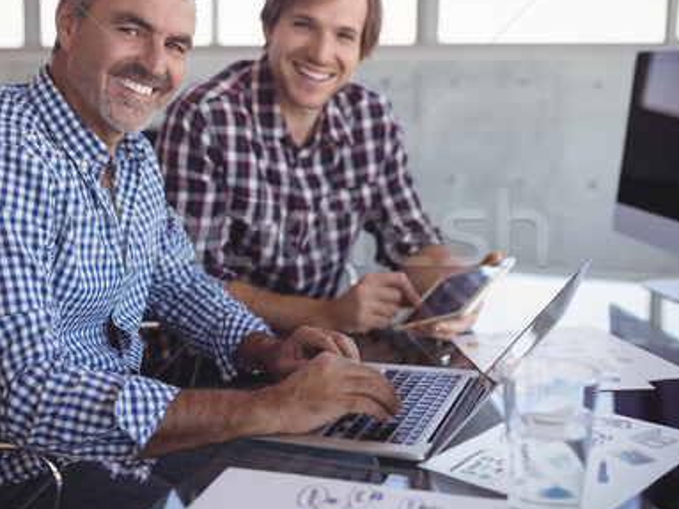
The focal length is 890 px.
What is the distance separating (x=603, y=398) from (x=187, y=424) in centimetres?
56

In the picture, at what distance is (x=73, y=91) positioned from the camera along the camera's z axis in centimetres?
137

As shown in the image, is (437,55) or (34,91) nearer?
(34,91)

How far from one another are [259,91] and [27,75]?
3.04m

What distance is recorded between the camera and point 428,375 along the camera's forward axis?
51.4 inches

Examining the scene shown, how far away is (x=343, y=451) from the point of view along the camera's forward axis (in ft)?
3.26

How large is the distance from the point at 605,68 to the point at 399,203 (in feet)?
7.56

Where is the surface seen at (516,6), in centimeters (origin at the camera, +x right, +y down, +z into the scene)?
(85, -119, 426)

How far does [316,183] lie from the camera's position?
2080mm

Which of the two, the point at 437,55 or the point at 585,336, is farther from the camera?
the point at 437,55

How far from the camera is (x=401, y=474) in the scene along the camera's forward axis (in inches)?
36.5

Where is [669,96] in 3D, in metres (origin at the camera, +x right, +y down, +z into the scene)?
(0.73, -0.35, 1.99)

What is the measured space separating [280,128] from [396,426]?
1.09 meters

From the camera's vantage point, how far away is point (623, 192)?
2.16 meters

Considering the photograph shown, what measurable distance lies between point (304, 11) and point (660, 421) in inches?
51.2

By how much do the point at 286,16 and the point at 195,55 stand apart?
8.44 ft

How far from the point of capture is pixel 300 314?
1.75 meters

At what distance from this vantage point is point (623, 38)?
416 centimetres

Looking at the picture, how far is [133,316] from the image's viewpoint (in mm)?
1465

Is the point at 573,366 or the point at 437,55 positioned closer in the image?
the point at 573,366

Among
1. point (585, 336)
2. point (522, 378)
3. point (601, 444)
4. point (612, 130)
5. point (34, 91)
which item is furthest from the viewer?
point (612, 130)

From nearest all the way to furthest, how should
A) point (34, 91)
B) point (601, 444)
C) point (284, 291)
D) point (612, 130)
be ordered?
point (601, 444) → point (34, 91) → point (284, 291) → point (612, 130)

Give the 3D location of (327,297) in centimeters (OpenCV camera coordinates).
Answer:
(-3, 10, 212)
